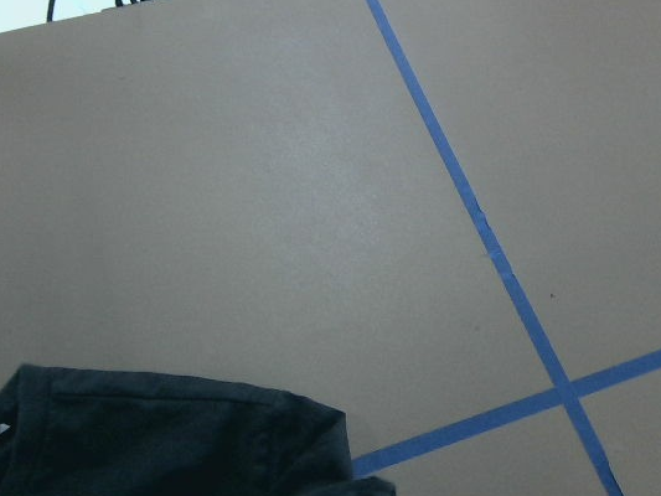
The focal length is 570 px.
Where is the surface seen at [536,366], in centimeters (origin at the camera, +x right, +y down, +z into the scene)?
(12.5, 7.2, 35.1)

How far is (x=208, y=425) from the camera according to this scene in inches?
12.94

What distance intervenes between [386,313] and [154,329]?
0.146 meters

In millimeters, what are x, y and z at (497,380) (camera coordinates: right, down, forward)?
(101, 79, 347)

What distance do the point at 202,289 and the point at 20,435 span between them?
0.423ft

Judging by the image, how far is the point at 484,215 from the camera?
0.398 m

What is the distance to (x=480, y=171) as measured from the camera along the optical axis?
1.358 feet

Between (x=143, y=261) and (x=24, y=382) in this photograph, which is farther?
(x=143, y=261)

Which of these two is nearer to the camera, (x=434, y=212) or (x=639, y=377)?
(x=639, y=377)

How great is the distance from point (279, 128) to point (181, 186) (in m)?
0.086

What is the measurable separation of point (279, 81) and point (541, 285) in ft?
0.819

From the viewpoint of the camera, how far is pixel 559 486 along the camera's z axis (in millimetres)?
321

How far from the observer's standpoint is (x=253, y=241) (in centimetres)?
38.7

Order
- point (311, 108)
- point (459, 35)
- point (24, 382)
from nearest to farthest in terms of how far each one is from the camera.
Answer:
point (24, 382), point (311, 108), point (459, 35)

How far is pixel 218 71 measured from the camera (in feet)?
1.495

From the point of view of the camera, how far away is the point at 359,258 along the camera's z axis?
0.382 metres

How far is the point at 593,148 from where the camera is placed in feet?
1.393

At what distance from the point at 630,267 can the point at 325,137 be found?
0.753ft

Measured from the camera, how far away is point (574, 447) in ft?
1.083

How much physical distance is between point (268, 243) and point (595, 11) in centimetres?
35.4

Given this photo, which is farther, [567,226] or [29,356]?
[567,226]

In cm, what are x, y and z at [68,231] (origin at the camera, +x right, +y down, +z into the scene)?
(-17.7, -1.1, 38.8)

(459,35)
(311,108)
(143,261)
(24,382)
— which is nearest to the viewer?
(24,382)
